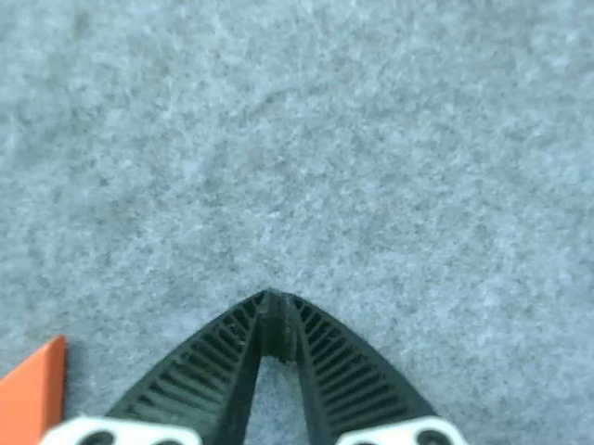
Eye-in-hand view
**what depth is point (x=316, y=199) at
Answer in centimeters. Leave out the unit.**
11.9

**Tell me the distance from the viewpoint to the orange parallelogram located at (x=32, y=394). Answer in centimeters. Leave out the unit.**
11.2

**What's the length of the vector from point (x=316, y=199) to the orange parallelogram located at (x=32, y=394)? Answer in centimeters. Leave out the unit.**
9.3

